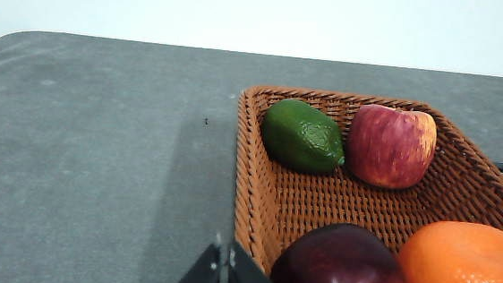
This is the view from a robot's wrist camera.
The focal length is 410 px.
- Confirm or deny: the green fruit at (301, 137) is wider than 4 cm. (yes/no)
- yes
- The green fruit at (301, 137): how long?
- approximately 8.1 cm
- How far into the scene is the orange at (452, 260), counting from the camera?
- approximately 21.4 cm
